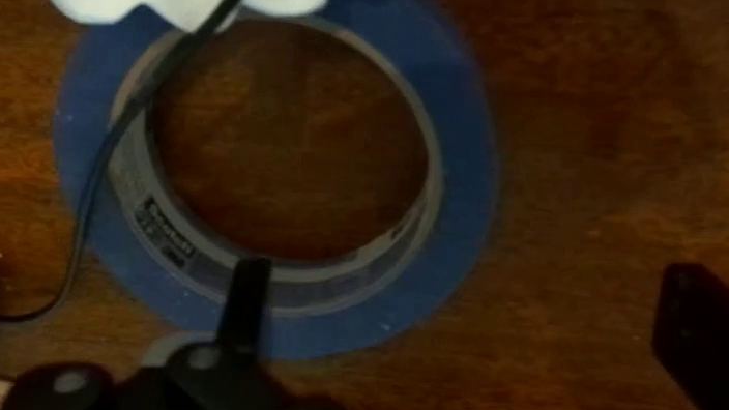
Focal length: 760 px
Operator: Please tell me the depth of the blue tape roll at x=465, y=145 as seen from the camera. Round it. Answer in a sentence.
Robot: From the lens, the blue tape roll at x=465, y=145 is about 17cm away.
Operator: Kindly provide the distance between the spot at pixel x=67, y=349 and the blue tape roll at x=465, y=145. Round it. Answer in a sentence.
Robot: The real-world distance between the spot at pixel x=67, y=349 and the blue tape roll at x=465, y=145 is approximately 16cm.
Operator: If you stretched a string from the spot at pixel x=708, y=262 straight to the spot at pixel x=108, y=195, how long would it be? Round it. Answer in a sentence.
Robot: From the spot at pixel x=708, y=262 to the spot at pixel x=108, y=195 it is 16cm.
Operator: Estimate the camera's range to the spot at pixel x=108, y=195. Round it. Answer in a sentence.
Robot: From the viewpoint of this photo, the spot at pixel x=108, y=195 is 19cm away.
